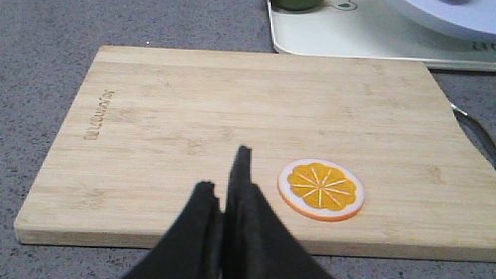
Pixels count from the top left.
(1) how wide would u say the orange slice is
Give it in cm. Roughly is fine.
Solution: 6 cm
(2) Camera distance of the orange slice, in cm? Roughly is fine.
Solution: 33 cm
